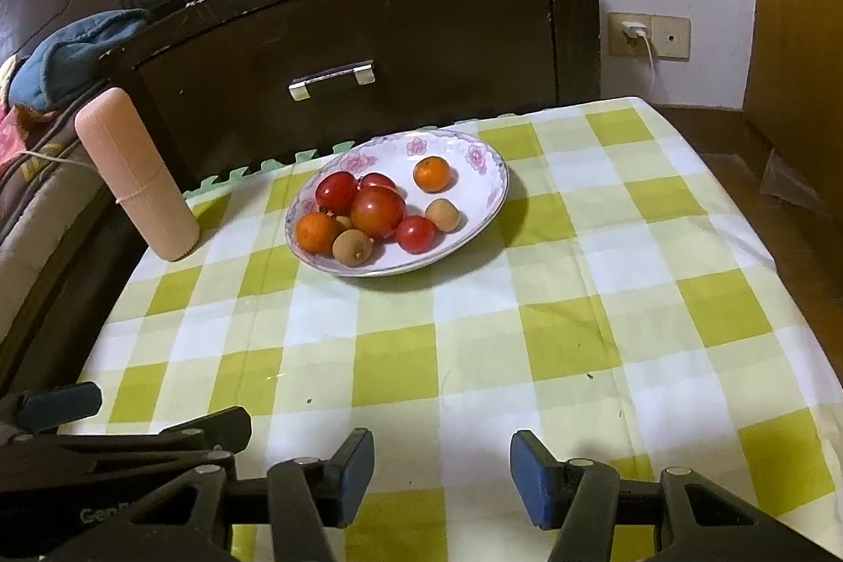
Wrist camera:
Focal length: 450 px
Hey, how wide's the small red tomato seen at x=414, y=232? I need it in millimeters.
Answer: About 29 millimeters.
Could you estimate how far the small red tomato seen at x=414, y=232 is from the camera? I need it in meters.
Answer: About 0.323 meters.
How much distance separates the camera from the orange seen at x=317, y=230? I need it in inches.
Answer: About 12.6 inches.
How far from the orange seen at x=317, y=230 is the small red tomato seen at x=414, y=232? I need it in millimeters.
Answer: About 73 millimeters.
